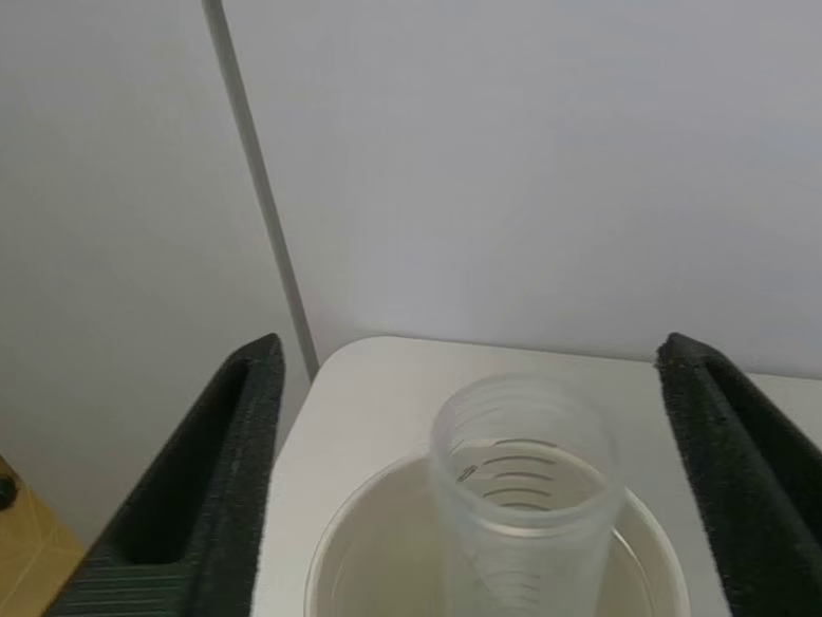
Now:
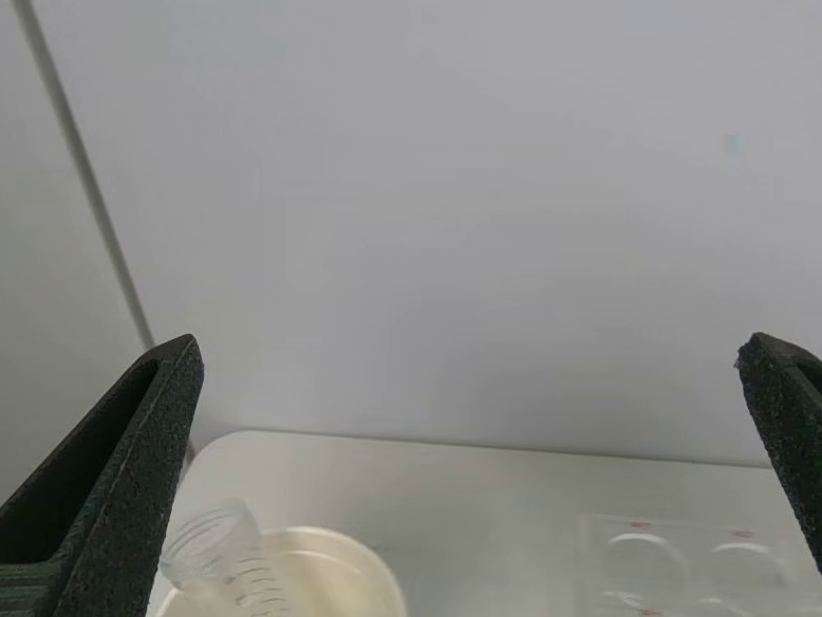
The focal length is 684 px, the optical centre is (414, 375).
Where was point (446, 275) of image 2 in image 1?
[670, 121]
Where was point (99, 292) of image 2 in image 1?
[215, 155]
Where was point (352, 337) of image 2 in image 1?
[526, 213]
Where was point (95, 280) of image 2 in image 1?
[211, 139]
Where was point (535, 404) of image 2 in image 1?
[755, 307]
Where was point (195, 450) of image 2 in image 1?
[320, 364]
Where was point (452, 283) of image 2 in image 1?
[677, 133]
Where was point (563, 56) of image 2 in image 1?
out of view
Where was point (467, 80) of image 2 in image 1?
out of view
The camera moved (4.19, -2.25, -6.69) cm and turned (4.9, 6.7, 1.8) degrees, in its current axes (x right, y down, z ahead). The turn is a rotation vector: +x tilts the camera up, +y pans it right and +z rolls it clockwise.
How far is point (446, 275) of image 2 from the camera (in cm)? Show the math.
In image 1: (670, 121)
Lens distortion: small
Without the rotation = (670, 121) rotated by (-4.9, -6.7, -1.8) degrees = (570, 187)
Shift in x = 570 − 446 = 124 px
Pixels from centre = 570 − 414 = 156 px
Depth = (focal length × move right − pixels from centre × move ahead) ÷ shift = (684 × 4.19 − 156 × (-6.69)) ÷ 124 = (2865.96 − (-1043.64)) ÷ 124 = 3909.6 ÷ 124 = 31.5 cm
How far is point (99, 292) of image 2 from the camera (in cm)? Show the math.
In image 1: (215, 155)
Lens distortion: small
Without the rotation = (215, 155) rotated by (-4.9, -6.7, -1.8) degrees = (125, 218)
Shift in y = 218 − 292 = -74 px
Pixels from centre = 218 − 375 = -157 px
Depth = (focal length × move down − pixels from centre × move ahead) ÷ shift = (684 × (-2.25) − (-157) × (-6.69)) ÷ (-74) = (-1539 − 1050.33) ÷ (-74) = -2589.33 ÷ (-74) = 35.0 cm
